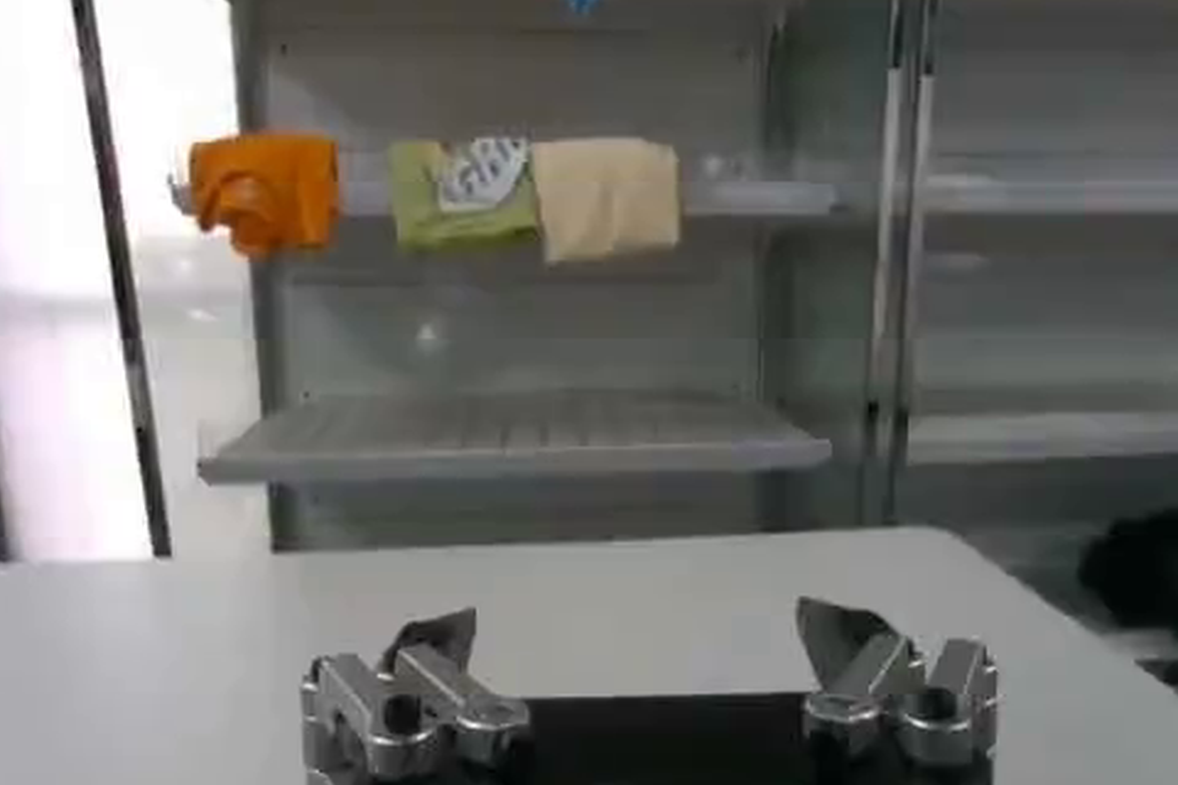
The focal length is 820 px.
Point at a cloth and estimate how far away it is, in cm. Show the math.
Pixel: (604, 177)
Opposite edges: (538, 203), (677, 191)
Span in the image = √((677 − 538)² + (203 − 191)²) = 140 px
True span ≈ 19.0 cm
Distance from the camera = focal length × true span / span in the image = 820 × 19.0 / 140 = 111.3 cm
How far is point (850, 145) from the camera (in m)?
1.132
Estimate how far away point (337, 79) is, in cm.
139.5
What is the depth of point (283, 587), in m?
0.555
